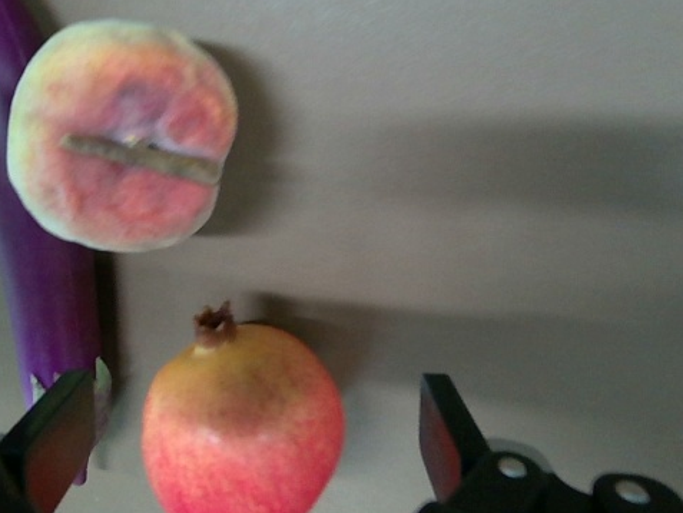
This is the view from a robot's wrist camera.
Query: gripper aperture needed for the peach (millimeters)?
Result: 67 mm
Query: How much distance separates the camera from the peach (millimeters)?
Result: 168 mm
Query: Tell me the distance from the viewpoint to the pomegranate. Measure in millimeters.
Result: 186 mm
